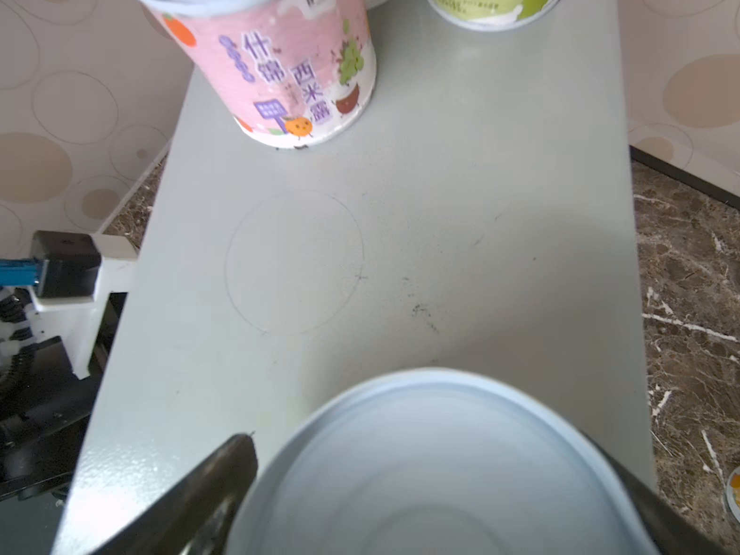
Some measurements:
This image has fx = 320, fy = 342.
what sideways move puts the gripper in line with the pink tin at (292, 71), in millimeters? left by 39 millimeters
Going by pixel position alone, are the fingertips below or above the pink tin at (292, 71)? below
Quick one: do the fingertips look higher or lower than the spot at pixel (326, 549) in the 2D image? higher
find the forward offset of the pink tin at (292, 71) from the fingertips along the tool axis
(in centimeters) around 6.9 centimeters
